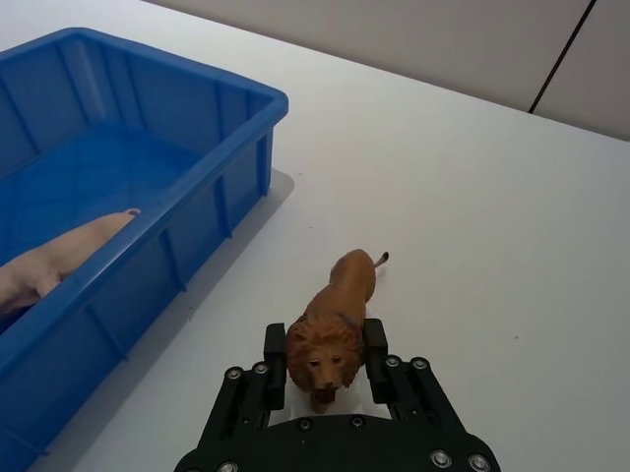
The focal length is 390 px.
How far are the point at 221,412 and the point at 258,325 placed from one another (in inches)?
3.43

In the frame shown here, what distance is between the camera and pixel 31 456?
156mm

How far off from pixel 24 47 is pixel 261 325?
237mm

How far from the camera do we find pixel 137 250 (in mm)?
159

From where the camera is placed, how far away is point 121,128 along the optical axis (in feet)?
1.025

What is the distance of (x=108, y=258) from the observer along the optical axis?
0.150m

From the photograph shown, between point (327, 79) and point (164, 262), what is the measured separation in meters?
0.299

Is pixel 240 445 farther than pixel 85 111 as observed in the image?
No

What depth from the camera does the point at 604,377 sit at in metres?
0.215

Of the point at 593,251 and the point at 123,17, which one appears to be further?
the point at 123,17

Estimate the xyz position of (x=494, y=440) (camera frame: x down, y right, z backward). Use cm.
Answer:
(9.9, 8.8, -18.6)

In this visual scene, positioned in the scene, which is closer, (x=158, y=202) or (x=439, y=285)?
(x=158, y=202)

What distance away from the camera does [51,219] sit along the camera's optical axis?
0.245 m

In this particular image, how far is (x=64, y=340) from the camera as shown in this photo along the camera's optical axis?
146 millimetres

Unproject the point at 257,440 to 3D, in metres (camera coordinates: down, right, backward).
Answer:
(0.056, -0.015, -0.106)

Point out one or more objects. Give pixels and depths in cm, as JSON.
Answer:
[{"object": "box", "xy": [178, 61], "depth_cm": 25.7}, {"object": "lion", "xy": [329, 329], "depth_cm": 15.6}, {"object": "table", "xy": [493, 216], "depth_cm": 29.5}]

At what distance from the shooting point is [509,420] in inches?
7.62

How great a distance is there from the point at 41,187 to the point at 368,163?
0.787ft
